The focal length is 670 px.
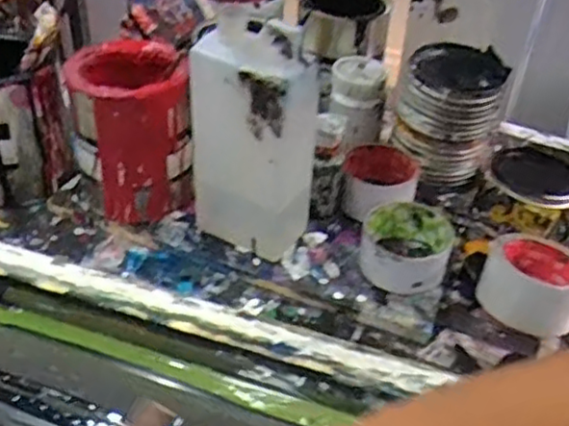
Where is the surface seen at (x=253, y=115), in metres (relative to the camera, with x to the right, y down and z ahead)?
(-0.025, -0.079, 0.545)

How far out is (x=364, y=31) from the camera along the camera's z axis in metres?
0.735

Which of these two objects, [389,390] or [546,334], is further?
[546,334]

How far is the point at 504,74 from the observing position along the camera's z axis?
65.6cm

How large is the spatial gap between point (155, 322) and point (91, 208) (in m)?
0.223

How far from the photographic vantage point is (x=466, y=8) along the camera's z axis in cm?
71.5

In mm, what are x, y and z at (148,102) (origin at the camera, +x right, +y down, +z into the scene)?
(-117, -96, 590)

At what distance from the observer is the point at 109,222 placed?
2.226 feet

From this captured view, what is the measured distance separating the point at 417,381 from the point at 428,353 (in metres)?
0.137

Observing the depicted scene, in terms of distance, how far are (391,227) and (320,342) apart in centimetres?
21.7

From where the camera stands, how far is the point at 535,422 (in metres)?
0.301

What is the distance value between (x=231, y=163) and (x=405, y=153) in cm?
21.4

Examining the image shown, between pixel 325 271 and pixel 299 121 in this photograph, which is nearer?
pixel 299 121

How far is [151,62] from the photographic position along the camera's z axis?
0.649 meters

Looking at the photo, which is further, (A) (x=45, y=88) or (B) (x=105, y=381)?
(A) (x=45, y=88)

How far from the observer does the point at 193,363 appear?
0.517m

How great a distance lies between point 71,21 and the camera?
200.7 centimetres

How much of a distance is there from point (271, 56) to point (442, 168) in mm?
253

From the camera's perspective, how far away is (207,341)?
491mm

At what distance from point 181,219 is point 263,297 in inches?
4.80

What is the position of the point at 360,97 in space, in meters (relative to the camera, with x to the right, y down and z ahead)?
(0.083, -0.126, 0.723)

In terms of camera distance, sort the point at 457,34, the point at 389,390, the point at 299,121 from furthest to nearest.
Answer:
the point at 457,34 → the point at 299,121 → the point at 389,390

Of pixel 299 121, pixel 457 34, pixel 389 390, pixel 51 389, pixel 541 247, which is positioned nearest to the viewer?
pixel 389 390
